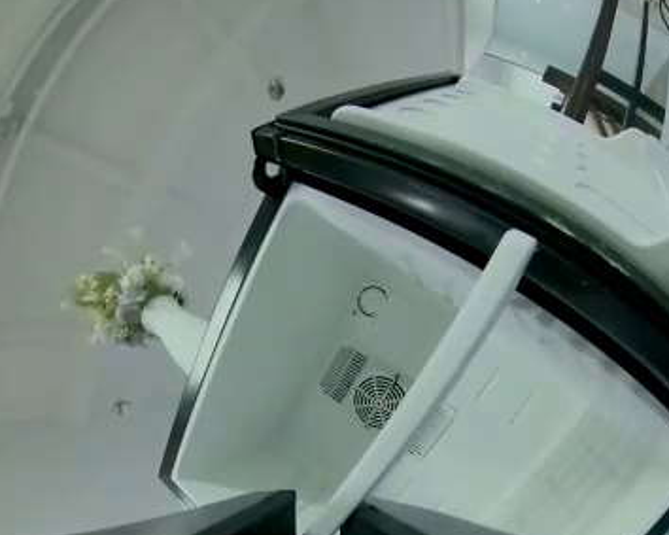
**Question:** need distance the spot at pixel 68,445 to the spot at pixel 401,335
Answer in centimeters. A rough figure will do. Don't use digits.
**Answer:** two hundred ninety-nine centimetres

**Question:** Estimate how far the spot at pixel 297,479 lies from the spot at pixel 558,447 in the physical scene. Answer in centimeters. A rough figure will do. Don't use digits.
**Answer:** thirty-seven centimetres

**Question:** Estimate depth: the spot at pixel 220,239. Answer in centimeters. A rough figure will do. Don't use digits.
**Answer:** two hundred eighty-six centimetres

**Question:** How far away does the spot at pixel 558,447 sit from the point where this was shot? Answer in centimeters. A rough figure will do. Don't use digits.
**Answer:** twenty-six centimetres

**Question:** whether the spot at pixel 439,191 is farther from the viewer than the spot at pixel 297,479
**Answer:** no

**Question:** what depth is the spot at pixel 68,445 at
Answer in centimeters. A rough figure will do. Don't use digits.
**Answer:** one hundred fifty-seven centimetres

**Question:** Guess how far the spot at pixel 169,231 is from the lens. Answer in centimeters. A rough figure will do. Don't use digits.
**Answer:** two hundred forty-two centimetres

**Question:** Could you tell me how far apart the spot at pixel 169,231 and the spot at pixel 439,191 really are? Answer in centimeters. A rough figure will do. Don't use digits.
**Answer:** two hundred seventy-five centimetres

